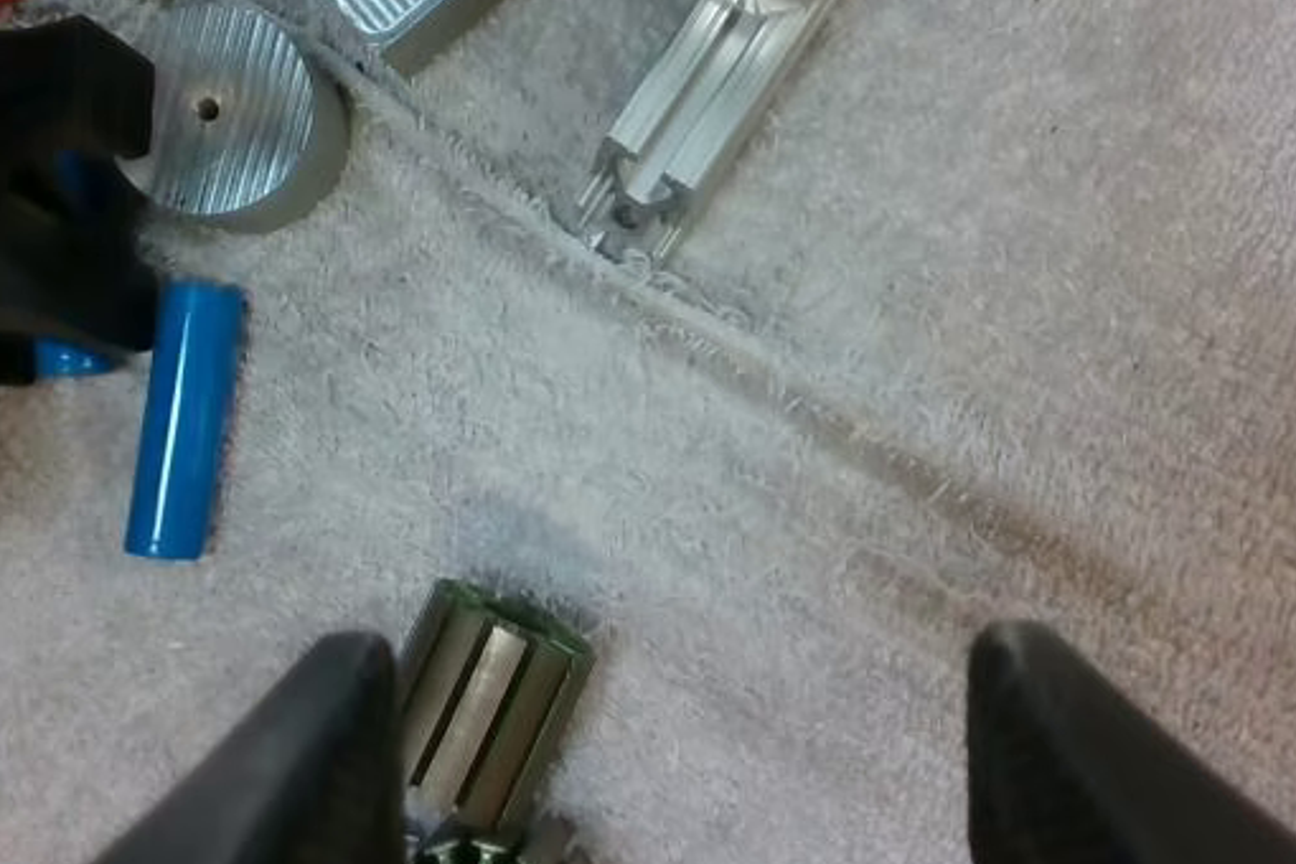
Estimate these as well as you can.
In the image, is the blue cylinder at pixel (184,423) up or down from the round metal disc?
(A) up
(B) down
Answer: (B)
Does the blue cylinder have a width above 1.7in?
(A) Yes
(B) No
Answer: (B)
